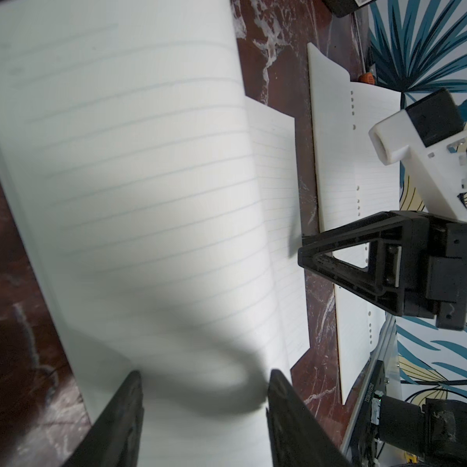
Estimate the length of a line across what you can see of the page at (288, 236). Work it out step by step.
Real size ≈ 21.6 cm
Edges: (269, 107), (306, 350)
Apparent size = sqrt((306 - 269)^2 + (350 - 107)^2) = 246 px
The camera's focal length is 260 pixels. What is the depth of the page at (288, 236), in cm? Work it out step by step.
Depth = focal length * real size / apparent size = 260 * 21.6 / 246 = 22.8 cm
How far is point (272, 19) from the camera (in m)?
0.228
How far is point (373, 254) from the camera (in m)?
0.211
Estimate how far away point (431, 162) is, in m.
0.183
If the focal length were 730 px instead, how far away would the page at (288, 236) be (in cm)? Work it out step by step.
Depth = focal length * real size / apparent size = 730 * 21.6 / 246 = 64.1 cm
